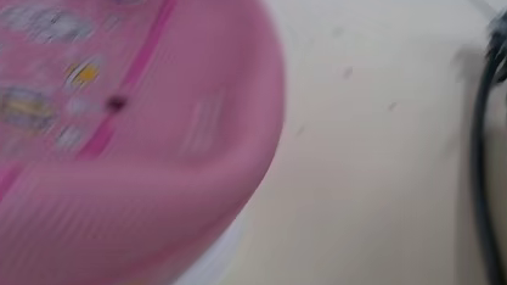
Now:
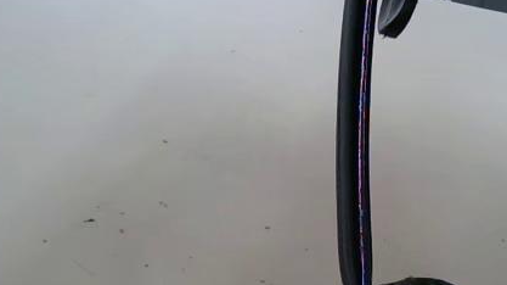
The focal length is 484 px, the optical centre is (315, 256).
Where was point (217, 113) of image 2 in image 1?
out of view
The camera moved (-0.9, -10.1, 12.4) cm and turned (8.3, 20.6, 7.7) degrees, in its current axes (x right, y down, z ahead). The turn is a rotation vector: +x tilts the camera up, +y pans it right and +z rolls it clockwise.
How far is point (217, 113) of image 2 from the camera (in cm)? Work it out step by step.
Same point in image 1: out of view, so can't triangulate
Estimated depth ≈ 27.6 cm
